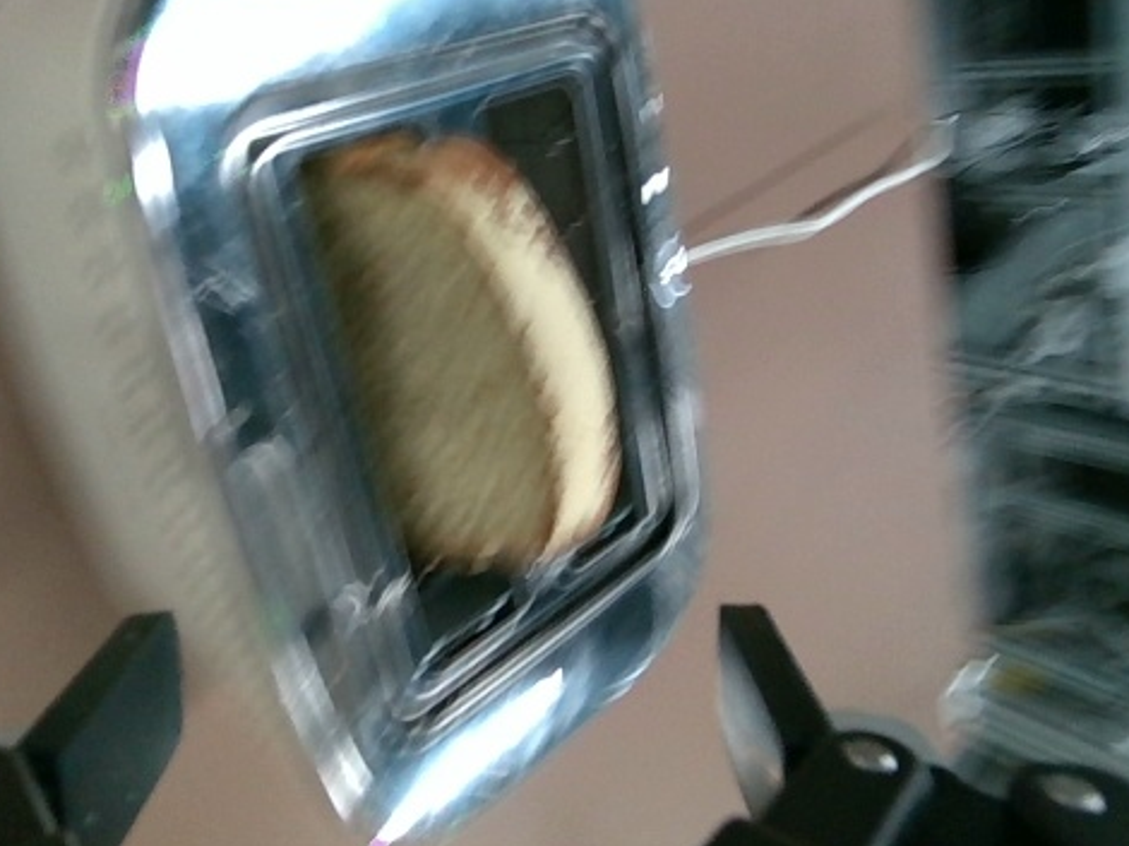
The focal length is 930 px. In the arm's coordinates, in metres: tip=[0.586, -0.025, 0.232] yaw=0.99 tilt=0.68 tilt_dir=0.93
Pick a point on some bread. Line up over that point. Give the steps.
Bread: at (476, 356)
Spot straight below the gripper: (304, 528)
Gap right in the image ≈ 0.029 m
Gap up in the image ≈ 0.039 m
Image right, in the arm's axes = (cos(yaw), sin(yaw)) = (cos(0.99), sin(0.99)) = (0.549, 0.836)
Image up, in the arm's axes = (-sin(yaw), cos(yaw)) = (-0.836, 0.549)
Move = gap right × image right + gap up × image up = 0.029 × (0.549, 0.836) + 0.039 × (-0.836, 0.549) = (-0.017, 0.046) m
Target = tip + move = (0.586, -0.025) + (-0.017, 0.046) = (0.569, 0.021) m
Length of the move = √((-0.017)² + 0.046²) = 0.049 m
Already lined up (within 0.02 m)? 0.049 ≥ 0.02, so no
